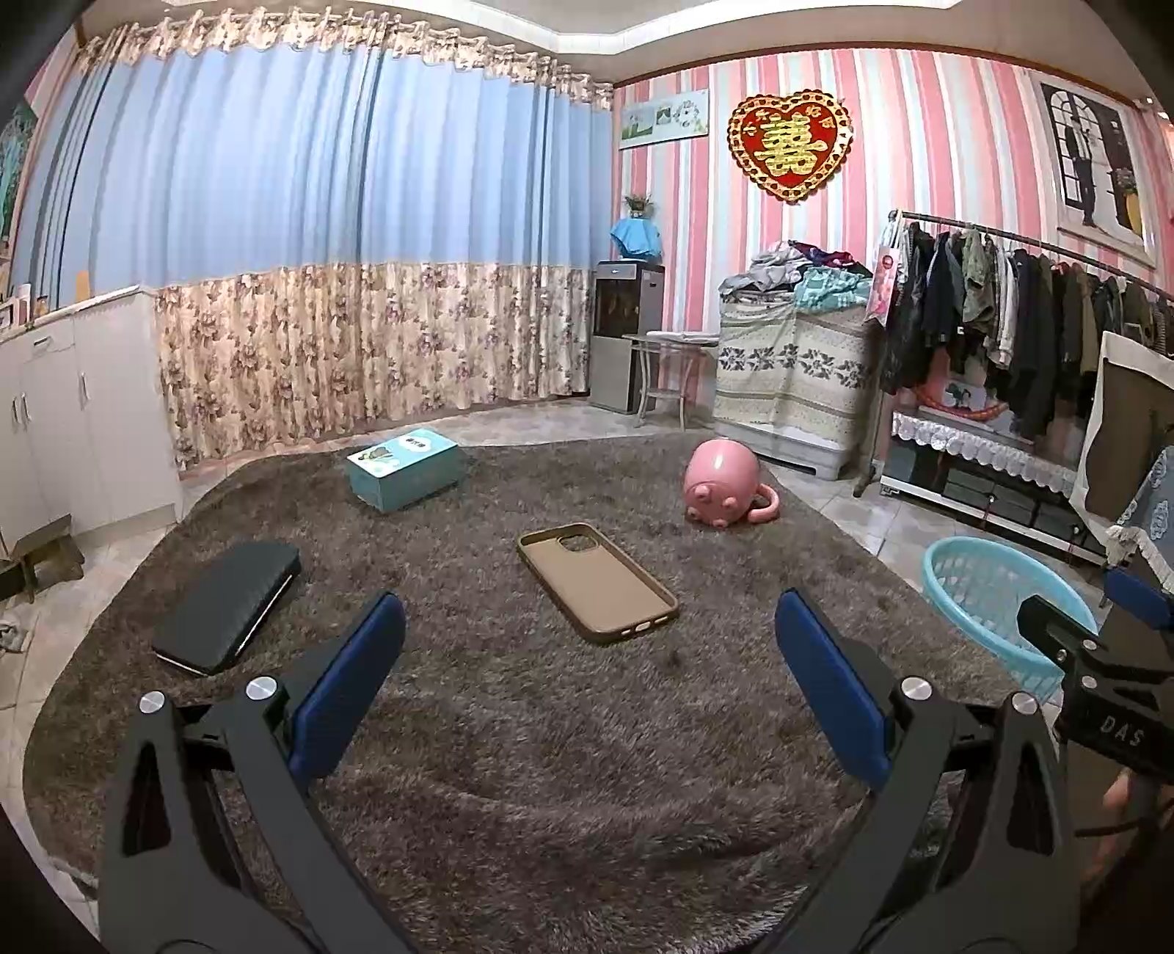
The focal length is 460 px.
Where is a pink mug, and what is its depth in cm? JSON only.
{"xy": [723, 483], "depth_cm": 42.0}
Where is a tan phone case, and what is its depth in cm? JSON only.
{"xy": [595, 580], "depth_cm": 34.7}
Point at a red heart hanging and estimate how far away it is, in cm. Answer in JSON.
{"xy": [789, 151], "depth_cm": 199.5}
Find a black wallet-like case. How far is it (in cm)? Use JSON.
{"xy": [223, 605], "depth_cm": 24.5}
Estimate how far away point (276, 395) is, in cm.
188.9
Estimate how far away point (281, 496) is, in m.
0.43
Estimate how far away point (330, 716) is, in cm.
6.5
